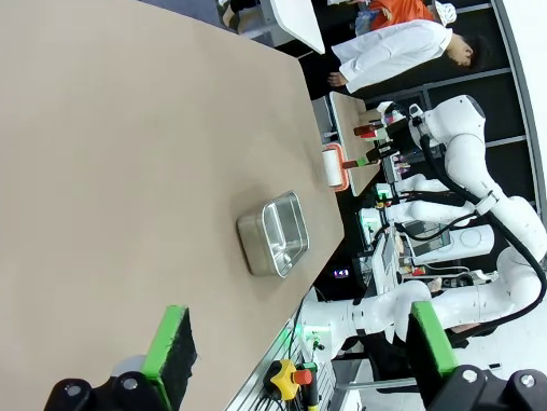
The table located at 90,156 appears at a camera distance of 38.9 cm.
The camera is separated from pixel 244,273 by 63.8 cm.
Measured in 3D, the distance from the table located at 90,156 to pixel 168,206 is 13.5 cm.
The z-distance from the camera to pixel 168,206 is 49.7 cm.
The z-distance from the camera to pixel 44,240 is 31.9 cm.
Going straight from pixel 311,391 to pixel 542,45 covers 435.9 cm.
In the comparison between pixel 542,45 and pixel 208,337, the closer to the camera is pixel 208,337.
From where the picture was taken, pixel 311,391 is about 101.3 cm away.
